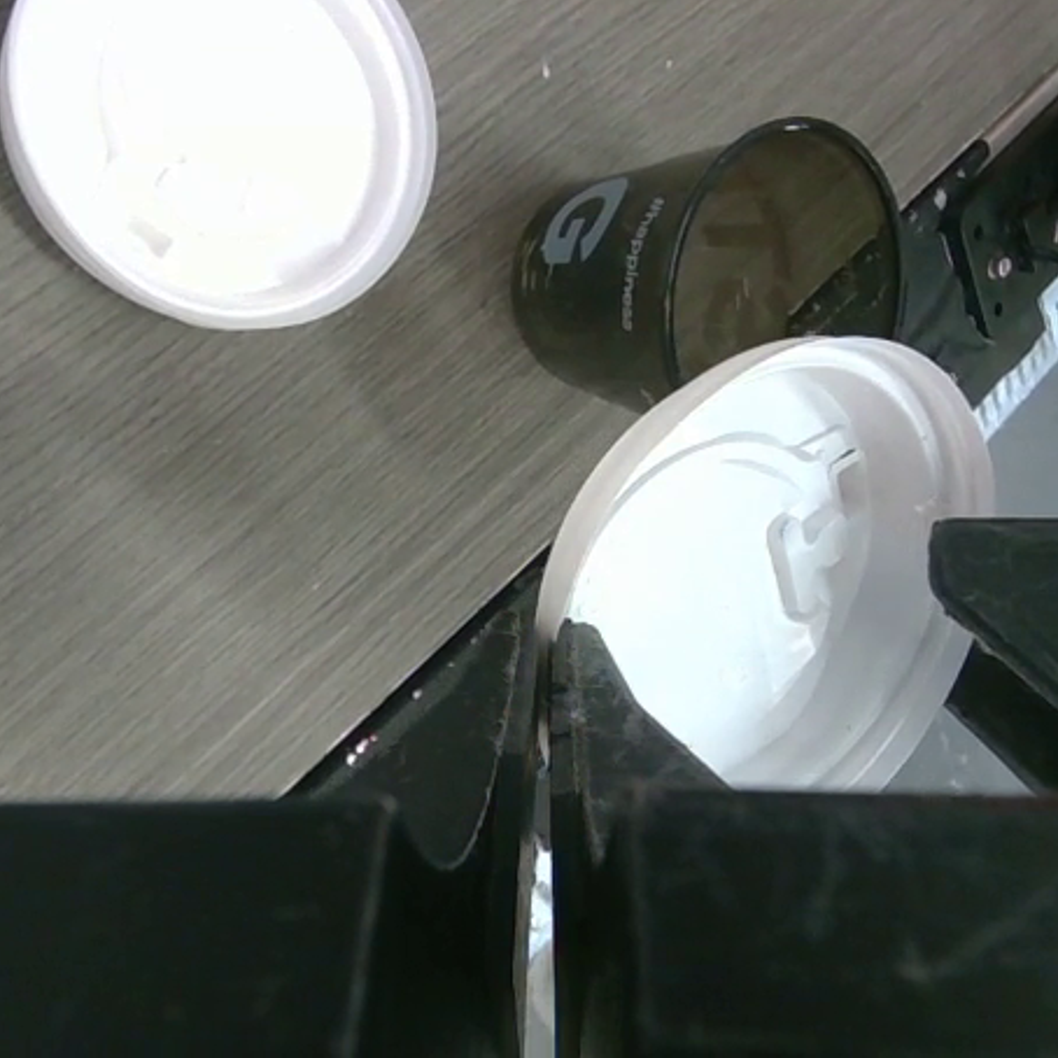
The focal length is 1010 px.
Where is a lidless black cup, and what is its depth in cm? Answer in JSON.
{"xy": [653, 264], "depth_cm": 23.8}
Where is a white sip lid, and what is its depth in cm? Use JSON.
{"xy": [742, 539], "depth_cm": 16.8}
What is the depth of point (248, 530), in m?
0.283
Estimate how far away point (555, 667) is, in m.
0.115
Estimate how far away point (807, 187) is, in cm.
27.4
